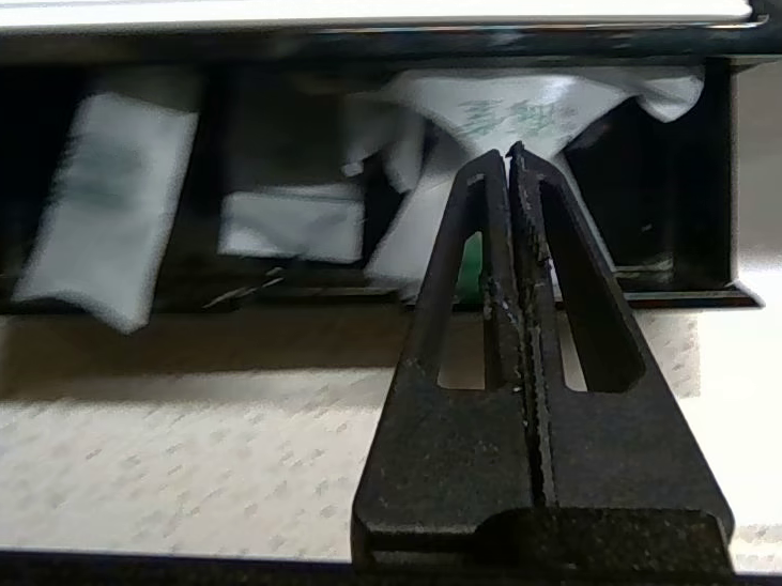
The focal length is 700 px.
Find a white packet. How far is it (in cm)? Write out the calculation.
Location: (123, 165)
Endpoints: (58, 171), (176, 206)
Apparent size = √((176 - 58)² + (206 - 171)²) = 123 px
Physical size ≈ 2.8 cm
Depth = focal length · physical size / apparent size = 700 · 2.8 / 123 = 15.9 cm
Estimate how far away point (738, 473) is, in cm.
34.0
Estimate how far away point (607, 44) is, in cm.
15.4
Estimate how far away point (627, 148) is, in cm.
20.6
